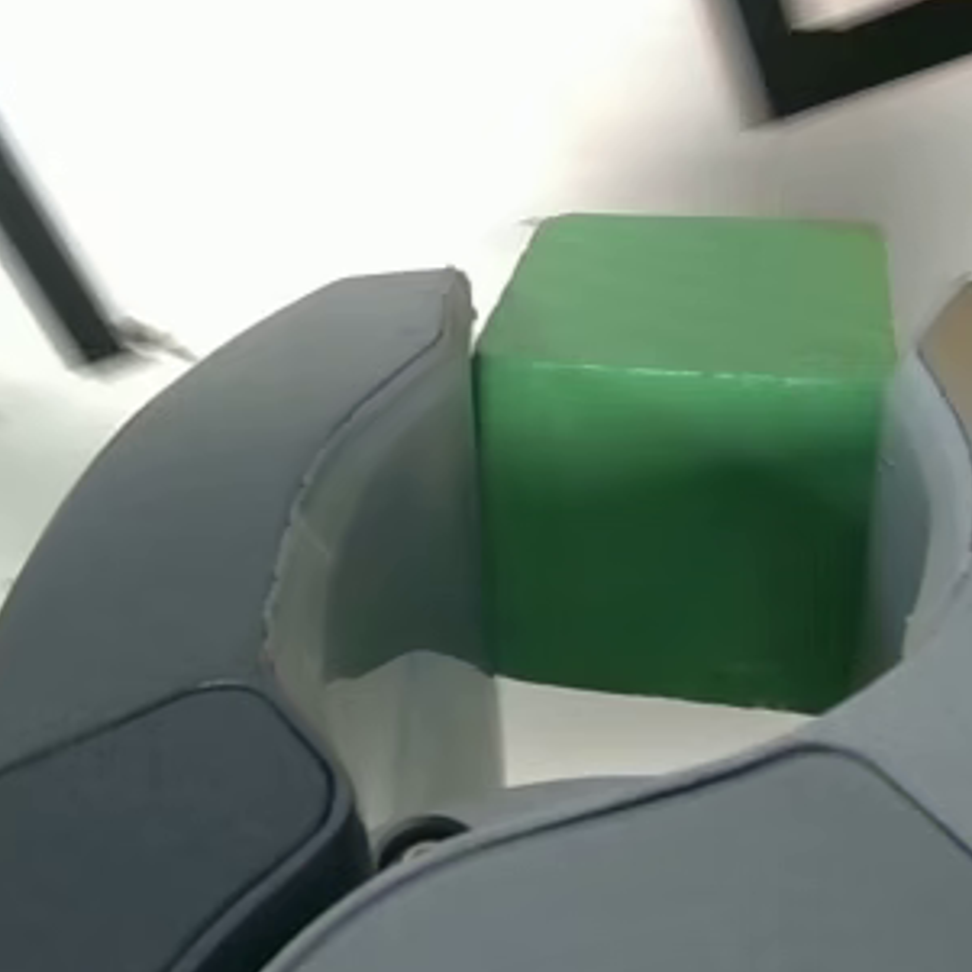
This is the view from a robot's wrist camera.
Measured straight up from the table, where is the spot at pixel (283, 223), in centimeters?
0.0 cm

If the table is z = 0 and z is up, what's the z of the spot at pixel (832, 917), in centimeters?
24.8 cm

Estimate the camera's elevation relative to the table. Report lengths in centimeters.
28.6 cm

